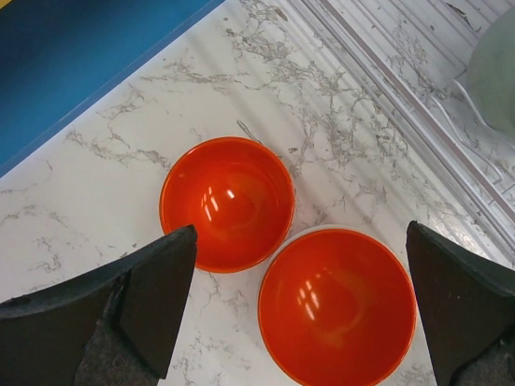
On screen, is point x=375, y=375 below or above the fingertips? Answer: below
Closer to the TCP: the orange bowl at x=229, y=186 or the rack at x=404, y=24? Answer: orange bowl
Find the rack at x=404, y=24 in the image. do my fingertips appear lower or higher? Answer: lower
